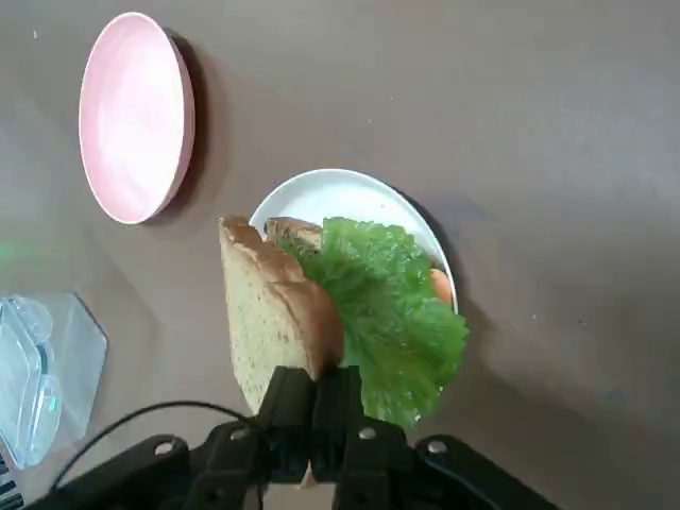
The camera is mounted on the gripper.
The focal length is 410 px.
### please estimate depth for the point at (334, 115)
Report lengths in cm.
About 29.0 centimeters.

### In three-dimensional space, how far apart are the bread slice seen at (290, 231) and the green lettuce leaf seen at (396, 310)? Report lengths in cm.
About 10.5 centimeters.

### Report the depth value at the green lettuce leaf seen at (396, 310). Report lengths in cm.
About 22.4 centimeters.

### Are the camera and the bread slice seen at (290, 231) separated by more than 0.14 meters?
Yes.

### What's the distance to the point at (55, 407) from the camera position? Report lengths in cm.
About 48.5 centimeters.

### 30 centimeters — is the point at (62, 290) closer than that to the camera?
No.

